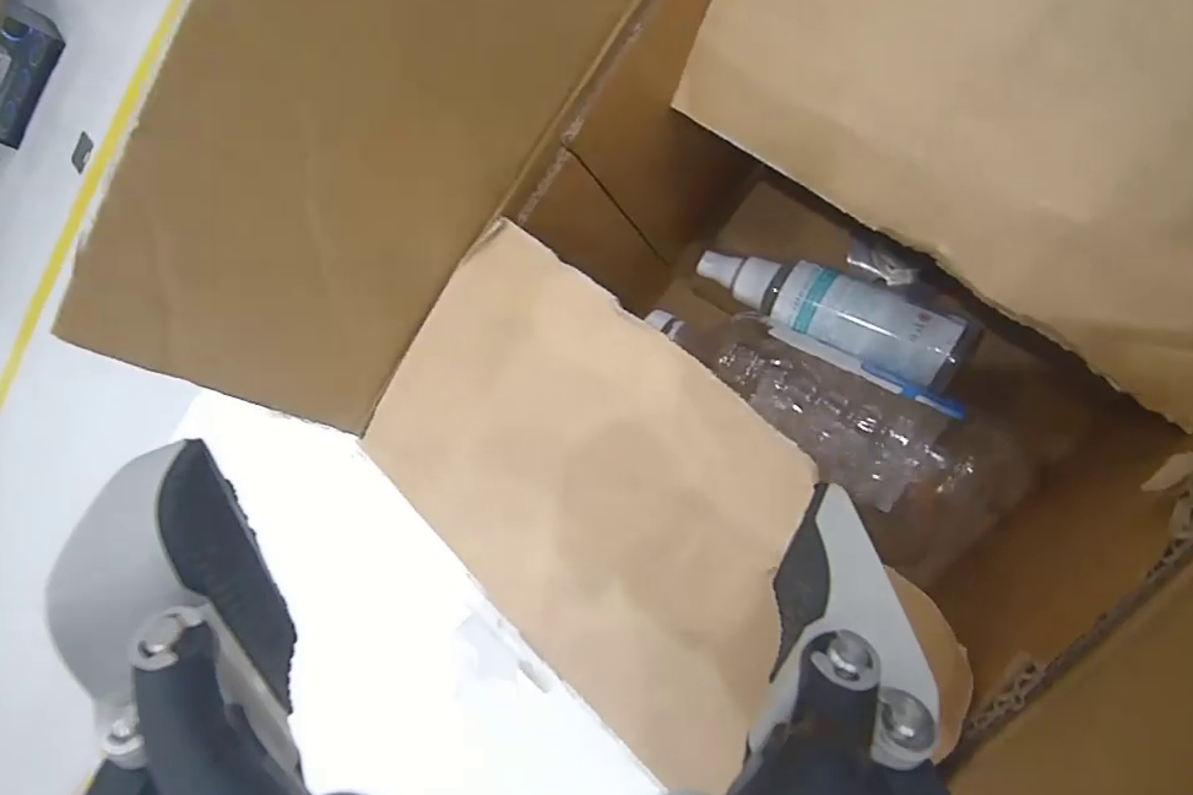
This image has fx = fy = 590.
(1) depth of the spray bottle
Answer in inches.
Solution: The depth is 11.1 in.
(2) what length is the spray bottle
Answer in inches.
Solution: My estimate is 5.5 in.
